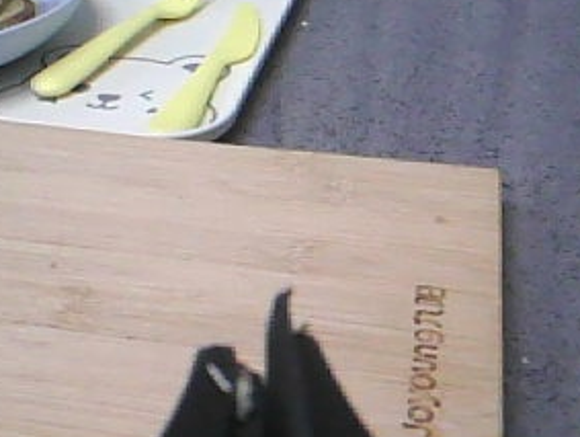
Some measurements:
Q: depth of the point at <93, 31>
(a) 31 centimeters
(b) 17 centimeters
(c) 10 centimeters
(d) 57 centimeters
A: d
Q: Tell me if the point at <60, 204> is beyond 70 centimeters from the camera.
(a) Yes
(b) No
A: b
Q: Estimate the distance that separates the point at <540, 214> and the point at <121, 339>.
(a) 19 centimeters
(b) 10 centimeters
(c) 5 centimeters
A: a
